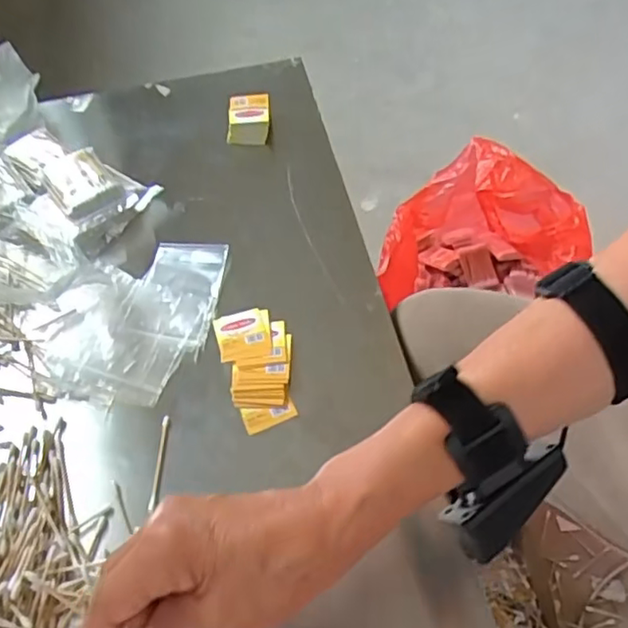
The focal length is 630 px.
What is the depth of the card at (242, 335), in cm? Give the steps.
Endpoints: (217, 341), (271, 329)
Actual span ≈ 4.5 cm
Span in pixels = √((271 − 217)² + (341 − 329)²) = 55 px
Distance from the camera = focal length × actual span / span in pixels = 630 × 4.5 / 55 = 51.5 cm
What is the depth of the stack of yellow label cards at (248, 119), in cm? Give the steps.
Endpoints: (248, 94), (248, 146)
Actual span ≈ 5.3 cm
Span in pixels = 146 − 94 = 52 px
Distance from the camera = focal length × actual span / span in pixels = 630 × 5.3 / 52 = 64.2 cm
